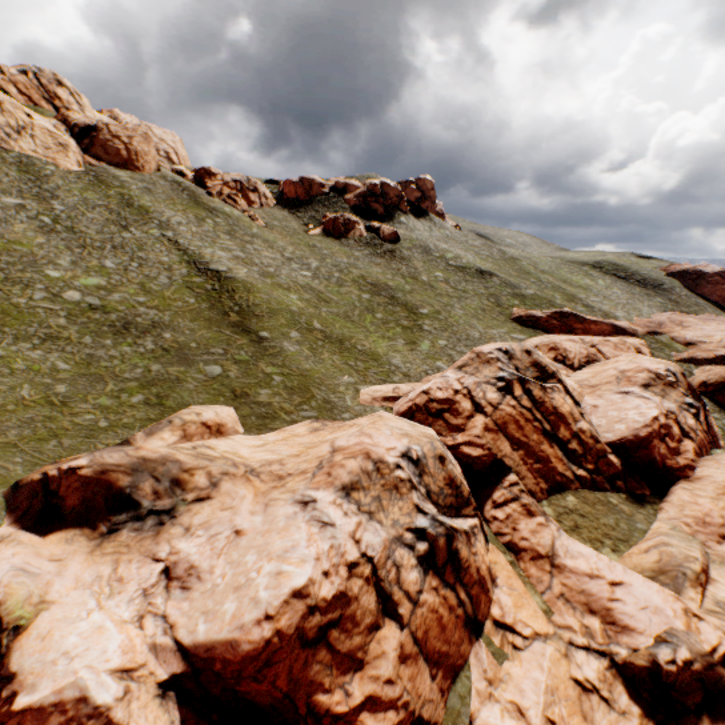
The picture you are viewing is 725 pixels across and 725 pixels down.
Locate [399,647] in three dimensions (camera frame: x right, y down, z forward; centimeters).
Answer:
(134, 1023, 1476)

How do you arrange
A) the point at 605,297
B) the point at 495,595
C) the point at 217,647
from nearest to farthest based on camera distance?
the point at 217,647, the point at 495,595, the point at 605,297

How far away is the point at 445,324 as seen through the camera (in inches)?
1919

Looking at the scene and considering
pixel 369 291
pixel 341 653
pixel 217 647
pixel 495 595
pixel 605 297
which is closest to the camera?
pixel 217 647

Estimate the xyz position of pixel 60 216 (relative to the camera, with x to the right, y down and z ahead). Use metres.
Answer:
(-28.92, -13.94, 43.77)

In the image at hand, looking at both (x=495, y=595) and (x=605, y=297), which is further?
(x=605, y=297)

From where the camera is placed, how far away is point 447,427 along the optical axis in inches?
1116

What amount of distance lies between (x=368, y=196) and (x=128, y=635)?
71.6 meters

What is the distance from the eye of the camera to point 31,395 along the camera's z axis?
26.0 m

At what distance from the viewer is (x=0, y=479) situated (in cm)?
2041

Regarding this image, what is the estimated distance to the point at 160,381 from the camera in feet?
99.1

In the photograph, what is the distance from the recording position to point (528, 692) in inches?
640

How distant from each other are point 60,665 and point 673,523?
32.5 metres

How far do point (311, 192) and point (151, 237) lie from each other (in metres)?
37.8

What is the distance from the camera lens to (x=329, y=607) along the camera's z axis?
14.1 m

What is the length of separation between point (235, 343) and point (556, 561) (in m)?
27.8

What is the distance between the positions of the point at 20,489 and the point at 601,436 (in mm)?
36511

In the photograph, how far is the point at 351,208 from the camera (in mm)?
74248

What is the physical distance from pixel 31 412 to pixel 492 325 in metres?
44.7

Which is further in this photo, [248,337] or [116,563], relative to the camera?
[248,337]

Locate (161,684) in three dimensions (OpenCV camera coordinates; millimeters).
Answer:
(-6167, 9965, 13091)

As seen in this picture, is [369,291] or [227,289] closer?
[227,289]
